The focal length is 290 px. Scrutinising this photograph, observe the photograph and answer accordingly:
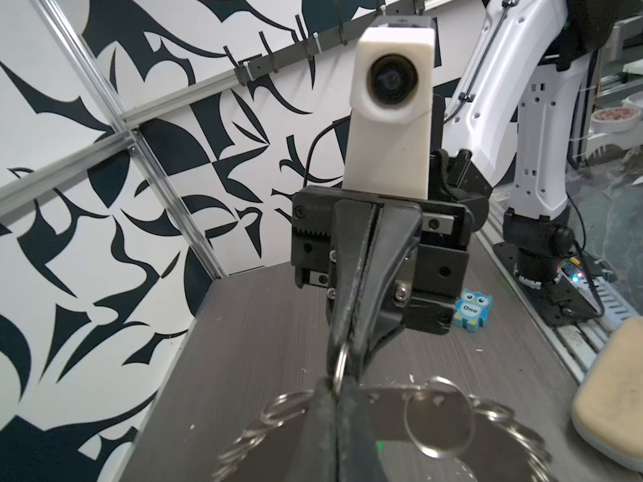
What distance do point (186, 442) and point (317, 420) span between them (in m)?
0.56

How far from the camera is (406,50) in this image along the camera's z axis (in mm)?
118

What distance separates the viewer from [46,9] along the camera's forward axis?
566mm

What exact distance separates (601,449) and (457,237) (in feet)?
1.15

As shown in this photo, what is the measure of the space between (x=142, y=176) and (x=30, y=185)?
10.77 inches

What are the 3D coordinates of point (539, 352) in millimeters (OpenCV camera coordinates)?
(321, 154, 417)

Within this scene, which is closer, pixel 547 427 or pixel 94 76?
pixel 547 427

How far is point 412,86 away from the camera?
0.412 ft

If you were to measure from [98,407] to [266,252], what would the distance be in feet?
1.60

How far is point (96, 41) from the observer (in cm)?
61.8

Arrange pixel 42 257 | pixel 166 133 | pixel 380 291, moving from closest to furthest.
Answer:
pixel 380 291, pixel 42 257, pixel 166 133

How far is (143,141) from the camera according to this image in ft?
2.37

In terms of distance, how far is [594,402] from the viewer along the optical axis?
1.040 feet

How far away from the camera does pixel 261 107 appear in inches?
26.53

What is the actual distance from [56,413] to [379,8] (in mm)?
866

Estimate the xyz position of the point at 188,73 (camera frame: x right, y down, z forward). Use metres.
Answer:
(-0.294, -0.349, 0.645)

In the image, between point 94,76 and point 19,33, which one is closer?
point 19,33

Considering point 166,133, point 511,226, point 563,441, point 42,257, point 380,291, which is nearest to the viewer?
point 380,291

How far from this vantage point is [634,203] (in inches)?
21.75

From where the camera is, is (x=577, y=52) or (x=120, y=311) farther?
(x=120, y=311)

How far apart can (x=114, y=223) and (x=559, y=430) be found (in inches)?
32.63

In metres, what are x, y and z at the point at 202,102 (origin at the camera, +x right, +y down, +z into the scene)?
(-0.276, -0.302, 0.675)

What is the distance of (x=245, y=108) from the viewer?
677 mm
